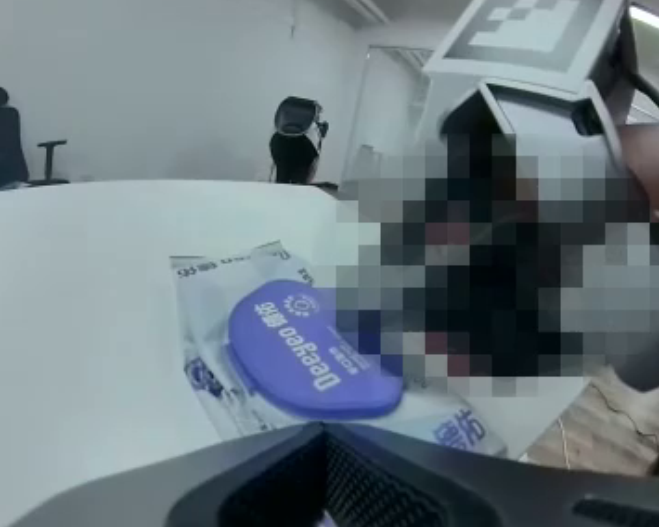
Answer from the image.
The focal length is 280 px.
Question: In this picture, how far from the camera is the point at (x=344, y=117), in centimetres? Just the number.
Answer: 429.6

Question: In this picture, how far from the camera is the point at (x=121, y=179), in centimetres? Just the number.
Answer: 208.5

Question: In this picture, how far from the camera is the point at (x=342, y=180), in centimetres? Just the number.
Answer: 472.8

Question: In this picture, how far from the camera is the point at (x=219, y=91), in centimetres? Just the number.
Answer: 253.3

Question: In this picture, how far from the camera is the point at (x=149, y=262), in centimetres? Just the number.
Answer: 23.5

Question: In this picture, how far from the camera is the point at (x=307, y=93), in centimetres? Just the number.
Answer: 349.6

